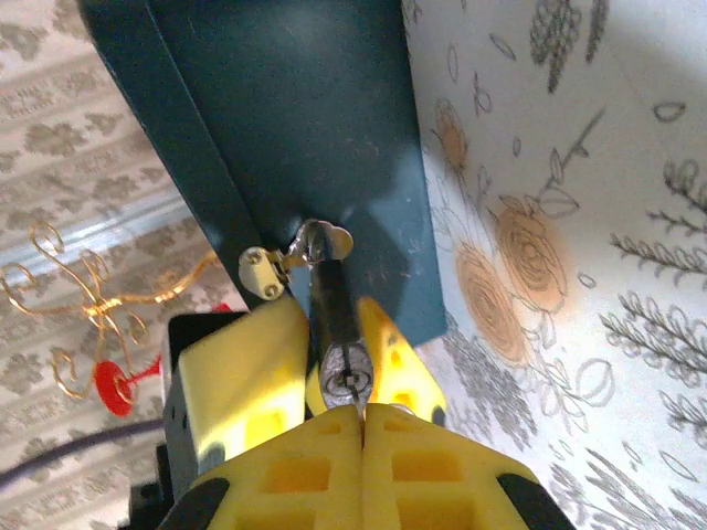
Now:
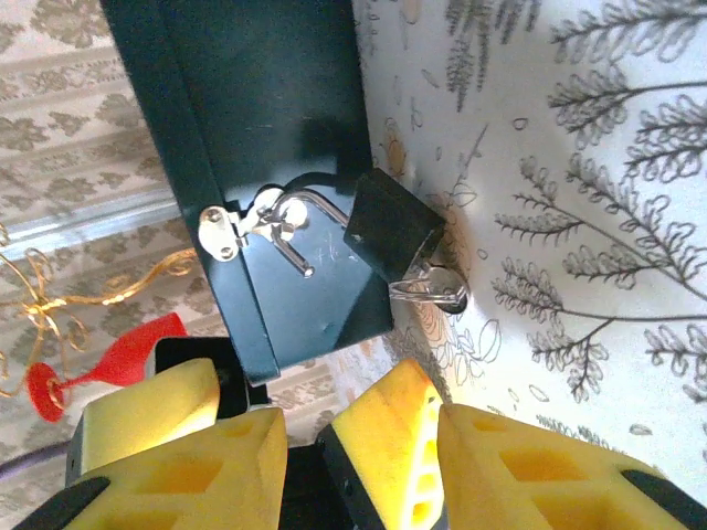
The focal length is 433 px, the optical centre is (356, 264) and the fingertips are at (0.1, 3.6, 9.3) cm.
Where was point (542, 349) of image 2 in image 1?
[690, 418]
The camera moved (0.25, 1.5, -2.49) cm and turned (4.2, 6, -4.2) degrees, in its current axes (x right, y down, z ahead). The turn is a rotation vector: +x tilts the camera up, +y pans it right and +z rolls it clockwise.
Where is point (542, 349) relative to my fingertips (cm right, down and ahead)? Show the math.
Same point in image 1: (690, 418)
Lens distortion: small
With the camera's turn undone = (690, 418) rotated by (-4.2, -6, 4.2) degrees = (619, 464)
Parallax in y = 464 - 349 = 115 px
Pixels from centre = 464 - 264 = 200 px
Depth = (focal length * move down - pixels from centre * move ahead) / parallax = (433 * 1.5 - 200 * (-2.49)) / 115 = (649.5 - (-498)) / 115 = 1147.5 / 115 = 10.0 cm
Right of the camera = (x - centre x) * depth / focal length = (542 - 356) * 10.0 / 433 = 4.3 cm
Down from the camera = (y - centre y) * depth / focal length = (349 - 264) * 10.0 / 433 = 2.0 cm
Offset = (right, down, depth) - fingertips = (4.3, 2.0, 10.0) - (0.1, 3.6, 9.3) = (4.2, -1.6, 0.7) cm
Between the fingers? maybe
